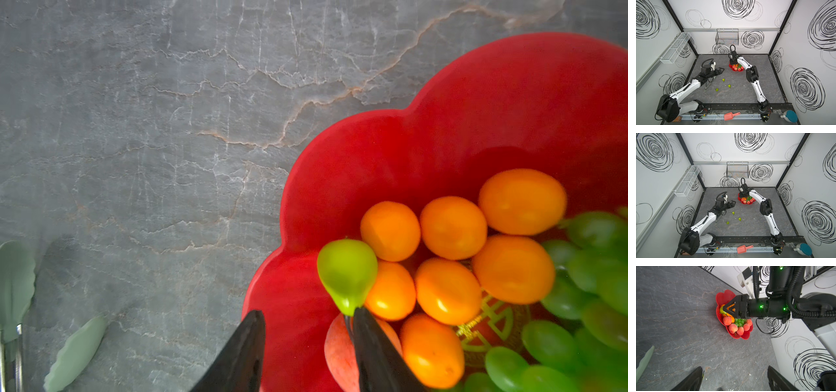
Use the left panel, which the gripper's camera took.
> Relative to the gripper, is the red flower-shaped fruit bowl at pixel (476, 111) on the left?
no
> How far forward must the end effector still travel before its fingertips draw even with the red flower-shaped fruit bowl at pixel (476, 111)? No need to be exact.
about 5 cm
